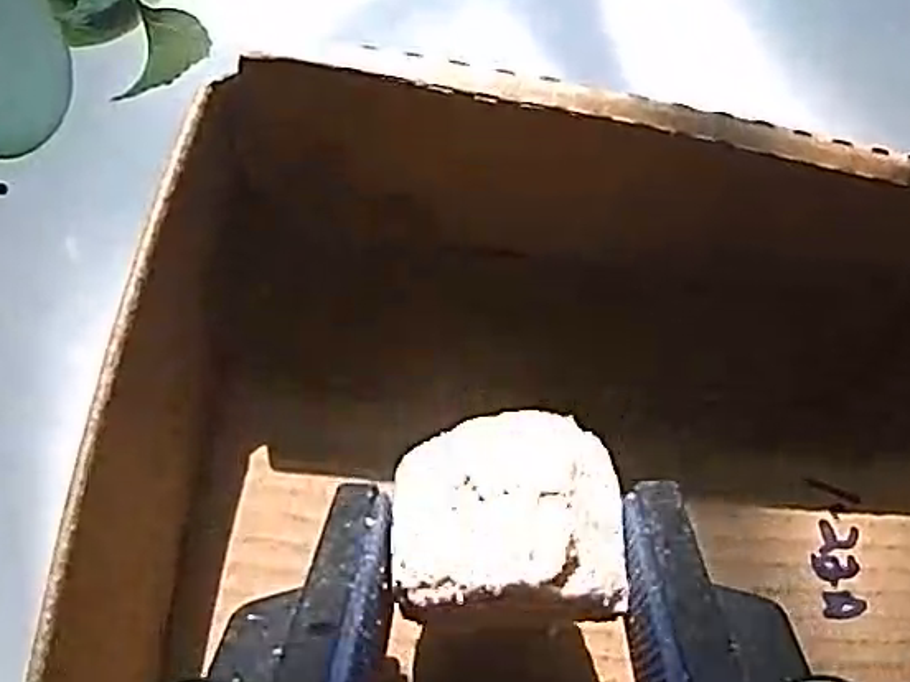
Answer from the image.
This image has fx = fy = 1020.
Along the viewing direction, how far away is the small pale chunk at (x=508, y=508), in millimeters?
The small pale chunk at (x=508, y=508) sits about 100 millimeters away.
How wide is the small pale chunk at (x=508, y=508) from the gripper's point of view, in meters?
Somewhere near 0.024 meters.
